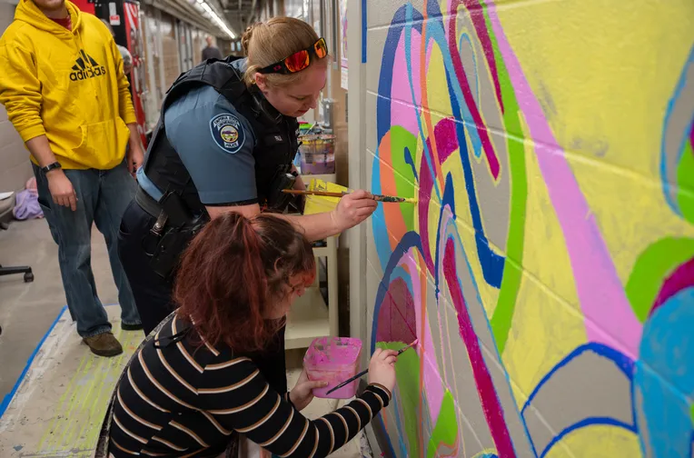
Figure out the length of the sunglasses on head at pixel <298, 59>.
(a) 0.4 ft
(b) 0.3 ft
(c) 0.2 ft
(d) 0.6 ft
(d) 0.6 ft
